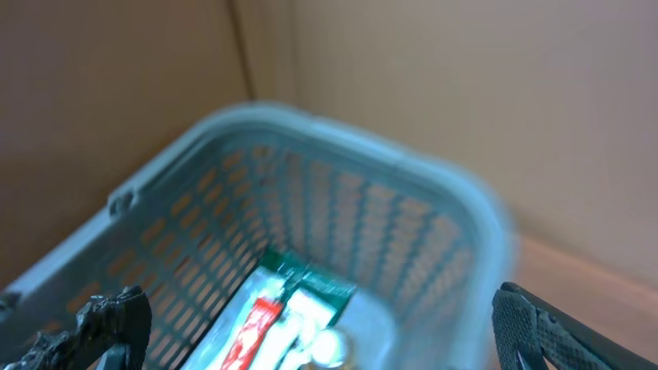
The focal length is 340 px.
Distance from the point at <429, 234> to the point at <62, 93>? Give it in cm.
Around 35.4 cm, point to point.

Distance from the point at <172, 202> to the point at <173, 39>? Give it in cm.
Around 18.6 cm, point to point.

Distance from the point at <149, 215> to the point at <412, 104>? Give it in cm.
Around 39.5 cm, point to point.

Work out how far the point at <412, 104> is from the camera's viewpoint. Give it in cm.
The point at <412, 104> sits about 51.6 cm away.

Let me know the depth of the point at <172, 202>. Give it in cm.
I'd estimate 30.8 cm.

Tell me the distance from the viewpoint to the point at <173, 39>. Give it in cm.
Close to 36.2 cm.

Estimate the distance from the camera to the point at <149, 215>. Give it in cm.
Roughly 28.9 cm.

